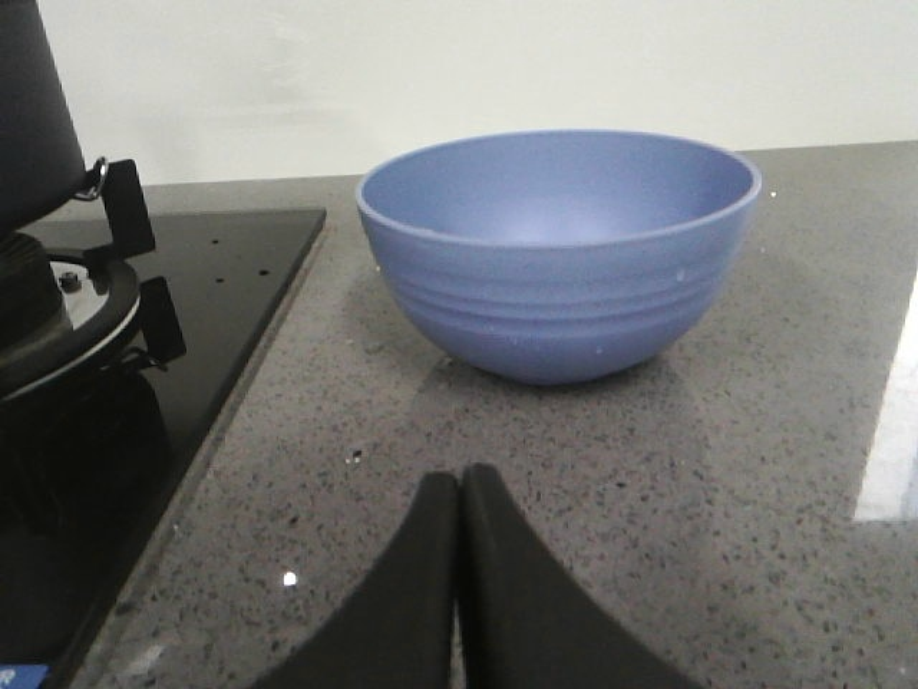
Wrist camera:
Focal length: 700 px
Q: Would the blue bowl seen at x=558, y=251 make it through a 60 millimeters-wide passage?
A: no
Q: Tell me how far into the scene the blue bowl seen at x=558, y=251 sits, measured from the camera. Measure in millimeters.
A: approximately 202 millimeters
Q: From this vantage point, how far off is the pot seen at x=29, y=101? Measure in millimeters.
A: approximately 275 millimeters
